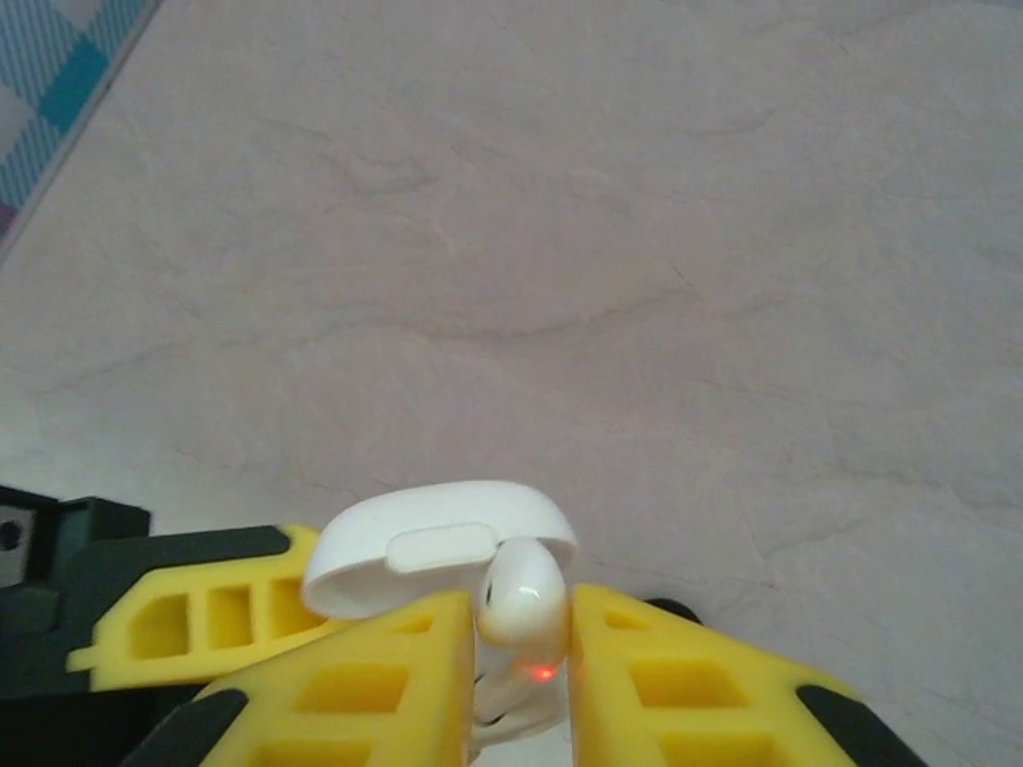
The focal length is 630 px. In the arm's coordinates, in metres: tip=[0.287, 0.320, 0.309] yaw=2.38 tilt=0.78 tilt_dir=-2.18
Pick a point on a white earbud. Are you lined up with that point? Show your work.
White earbud: at (523, 592)
Where the gripper would land if lowered straight down: (514, 622)
Gap right in the picture ≈ 0.003 m
Gap up in the picture ≈ 0.004 m
Picture right, in the arm's axes = (cos(yaw), sin(yaw)) = (cos(2.38), sin(2.38)) = (-0.724, 0.690)
Picture up, in the arm's axes = (-sin(yaw), cos(yaw)) = (-0.690, -0.724)
Move = gap right × picture right + gap up × picture up = 0.003 × (-0.724, 0.690) + 0.004 × (-0.690, -0.724) = (-0.005, -0.001) m
New position = tip + move = (0.287, 0.320) + (-0.005, -0.001) = (0.282, 0.319) m
Length of the move = √((-0.005)² + (-0.001)²) = 0.005 m
Lined up (within 0.02 m)? 0.005 < 0.02, so yes
